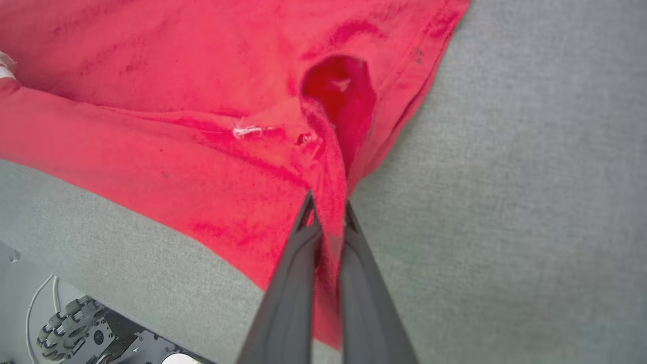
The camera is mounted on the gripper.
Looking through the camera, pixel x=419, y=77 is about 0.152 metres away.
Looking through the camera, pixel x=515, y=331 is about 0.131 metres away.
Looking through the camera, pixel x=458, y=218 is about 0.142 metres away.
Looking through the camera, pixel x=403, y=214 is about 0.148 metres away.
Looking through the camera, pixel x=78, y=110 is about 0.185 metres away.
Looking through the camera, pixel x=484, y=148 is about 0.142 metres away.
